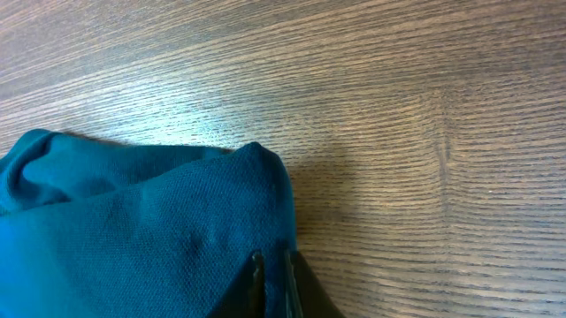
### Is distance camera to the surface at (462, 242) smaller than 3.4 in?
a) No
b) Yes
a

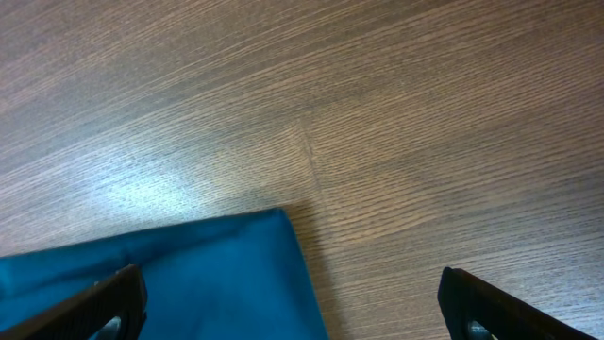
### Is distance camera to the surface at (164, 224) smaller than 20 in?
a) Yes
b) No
a

